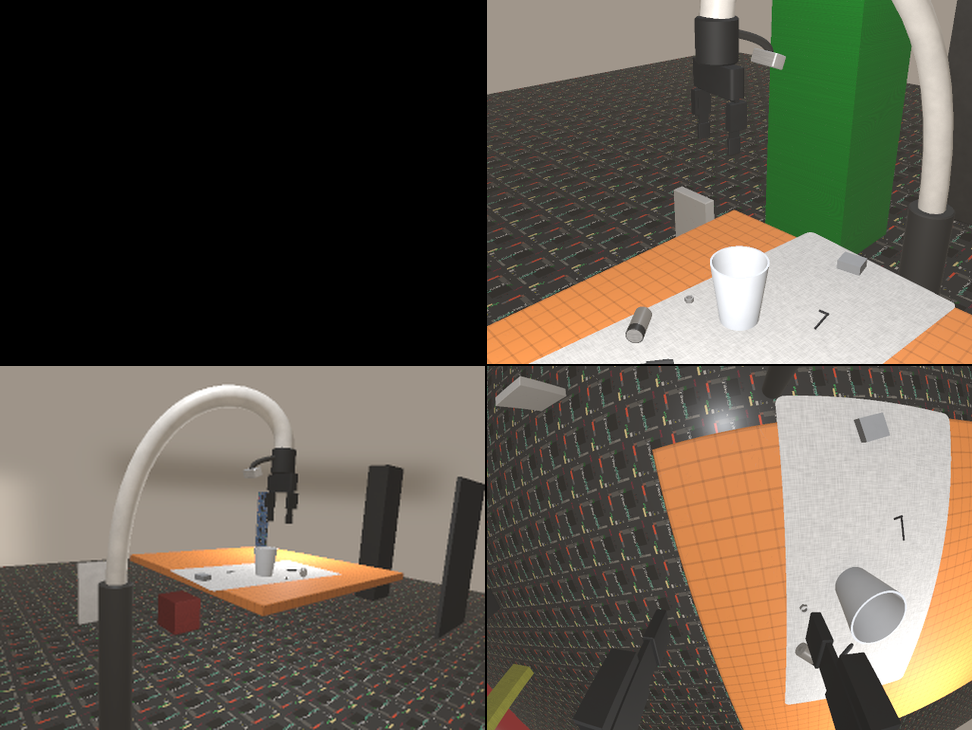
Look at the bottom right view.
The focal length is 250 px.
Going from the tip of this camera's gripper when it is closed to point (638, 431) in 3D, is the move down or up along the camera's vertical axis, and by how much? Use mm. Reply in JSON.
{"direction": "up", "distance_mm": 576}

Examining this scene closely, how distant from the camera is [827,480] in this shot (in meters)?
0.304

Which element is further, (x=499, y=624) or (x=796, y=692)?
(x=499, y=624)

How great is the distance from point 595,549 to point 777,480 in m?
1.189

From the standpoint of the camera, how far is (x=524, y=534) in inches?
46.72

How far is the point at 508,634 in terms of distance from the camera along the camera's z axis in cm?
154.0

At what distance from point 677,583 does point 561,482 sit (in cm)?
83.6

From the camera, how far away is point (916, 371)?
2.562 feet

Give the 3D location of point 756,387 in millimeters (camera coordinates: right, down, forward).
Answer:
(108, -692, 905)

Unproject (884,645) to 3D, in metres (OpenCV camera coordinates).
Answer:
(0.314, 0.199, 0.403)

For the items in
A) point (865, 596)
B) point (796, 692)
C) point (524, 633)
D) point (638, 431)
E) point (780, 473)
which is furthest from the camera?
point (524, 633)

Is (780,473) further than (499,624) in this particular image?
No

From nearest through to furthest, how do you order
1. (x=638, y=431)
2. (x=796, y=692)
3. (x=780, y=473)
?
(x=780, y=473) → (x=796, y=692) → (x=638, y=431)

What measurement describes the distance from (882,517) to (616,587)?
1.314 metres

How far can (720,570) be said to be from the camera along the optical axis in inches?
14.02

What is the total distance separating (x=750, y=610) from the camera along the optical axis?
37.9cm

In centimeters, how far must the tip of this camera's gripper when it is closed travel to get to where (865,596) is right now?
19.7

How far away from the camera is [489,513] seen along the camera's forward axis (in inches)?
45.17

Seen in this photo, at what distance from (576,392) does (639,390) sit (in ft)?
1.241

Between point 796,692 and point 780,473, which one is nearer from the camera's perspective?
point 780,473

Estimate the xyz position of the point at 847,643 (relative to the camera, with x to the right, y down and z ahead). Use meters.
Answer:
(0.219, 0.180, 0.401)

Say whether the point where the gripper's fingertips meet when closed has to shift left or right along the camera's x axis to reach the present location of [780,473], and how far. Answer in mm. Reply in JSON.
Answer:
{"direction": "right", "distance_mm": 60}

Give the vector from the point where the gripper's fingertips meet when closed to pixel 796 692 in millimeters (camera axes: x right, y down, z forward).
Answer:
(136, 264, 308)

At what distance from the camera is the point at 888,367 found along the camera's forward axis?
0.802 meters

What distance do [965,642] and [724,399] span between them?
1.236 metres

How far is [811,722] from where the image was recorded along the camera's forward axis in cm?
50.2

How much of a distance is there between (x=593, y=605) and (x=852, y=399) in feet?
5.114
